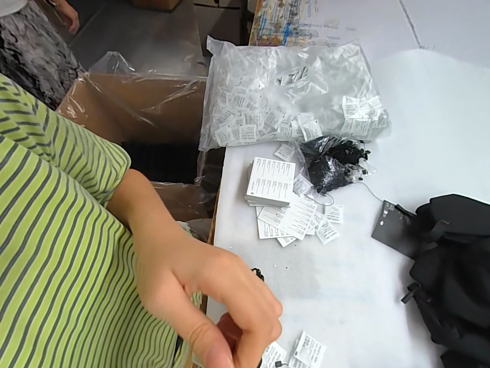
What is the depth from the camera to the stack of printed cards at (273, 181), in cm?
49.1
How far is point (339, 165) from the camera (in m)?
0.48
